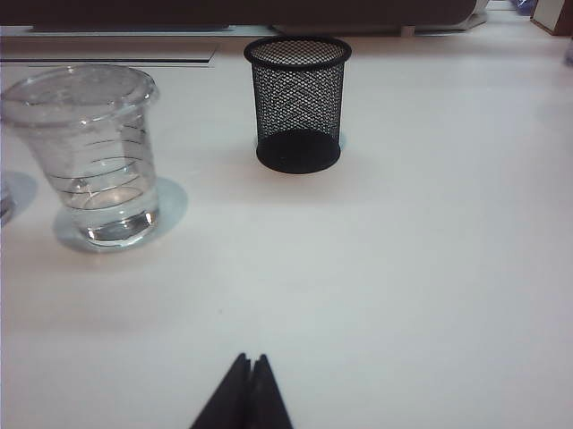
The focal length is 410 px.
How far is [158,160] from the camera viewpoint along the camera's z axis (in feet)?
1.300

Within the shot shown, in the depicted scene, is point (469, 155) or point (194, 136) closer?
point (469, 155)

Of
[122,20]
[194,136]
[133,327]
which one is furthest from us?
[122,20]

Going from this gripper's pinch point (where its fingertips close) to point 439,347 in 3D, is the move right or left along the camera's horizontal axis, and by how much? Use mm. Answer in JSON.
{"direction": "right", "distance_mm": 93}

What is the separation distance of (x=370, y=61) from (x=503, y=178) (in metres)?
0.333

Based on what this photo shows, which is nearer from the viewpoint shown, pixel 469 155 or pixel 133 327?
pixel 133 327

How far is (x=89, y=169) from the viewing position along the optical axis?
25.2 cm

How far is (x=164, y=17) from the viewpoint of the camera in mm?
710

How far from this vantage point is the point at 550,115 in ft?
1.552

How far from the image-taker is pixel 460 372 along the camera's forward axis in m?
0.222

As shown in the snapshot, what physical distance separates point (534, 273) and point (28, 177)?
0.424 meters

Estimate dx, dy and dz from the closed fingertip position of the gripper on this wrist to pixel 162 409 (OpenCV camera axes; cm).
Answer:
(-5.6, 6.2, 11.0)

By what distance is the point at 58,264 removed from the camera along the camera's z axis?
0.287 metres

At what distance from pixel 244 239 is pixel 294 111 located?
119 mm

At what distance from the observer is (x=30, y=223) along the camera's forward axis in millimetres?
321

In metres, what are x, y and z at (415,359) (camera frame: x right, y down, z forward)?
(0.069, 0.082, 0.227)

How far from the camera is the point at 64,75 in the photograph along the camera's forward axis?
0.267m

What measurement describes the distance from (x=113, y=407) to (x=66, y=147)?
0.479 feet

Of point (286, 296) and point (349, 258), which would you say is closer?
point (286, 296)

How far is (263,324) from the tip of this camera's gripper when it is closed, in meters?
0.153

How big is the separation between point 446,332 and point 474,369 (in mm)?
25

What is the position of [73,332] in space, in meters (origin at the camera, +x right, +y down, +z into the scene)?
(-0.129, 0.071, 0.242)

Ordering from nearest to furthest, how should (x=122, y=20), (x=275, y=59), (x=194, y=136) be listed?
(x=275, y=59) → (x=194, y=136) → (x=122, y=20)

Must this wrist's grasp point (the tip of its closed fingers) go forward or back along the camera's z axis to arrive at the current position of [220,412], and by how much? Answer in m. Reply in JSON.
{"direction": "back", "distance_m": 0.017}

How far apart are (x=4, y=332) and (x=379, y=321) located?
0.735 feet

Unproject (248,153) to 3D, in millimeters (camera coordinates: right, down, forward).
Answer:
(-43, -60, 407)

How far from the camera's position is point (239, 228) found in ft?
1.039
